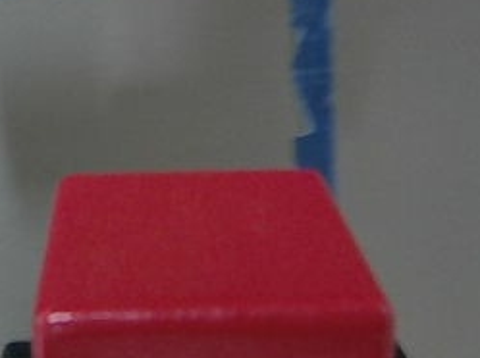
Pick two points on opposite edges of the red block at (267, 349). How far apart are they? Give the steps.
Real span ≈ 5.1 cm
Opposite edges: (35, 349), (394, 349)
Span in pixels = 394 − 35 = 359 px
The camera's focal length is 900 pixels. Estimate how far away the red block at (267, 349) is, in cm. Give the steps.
Distance from the camera = focal length × real span / span in pixels = 900 × 5.1 / 359 = 12.8 cm
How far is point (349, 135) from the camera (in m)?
0.224
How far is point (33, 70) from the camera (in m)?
0.213
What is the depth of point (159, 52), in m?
0.215
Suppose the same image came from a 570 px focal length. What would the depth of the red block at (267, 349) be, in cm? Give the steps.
Distance from the camera = focal length × real span / span in pixels = 570 × 5.1 / 359 = 8.1 cm
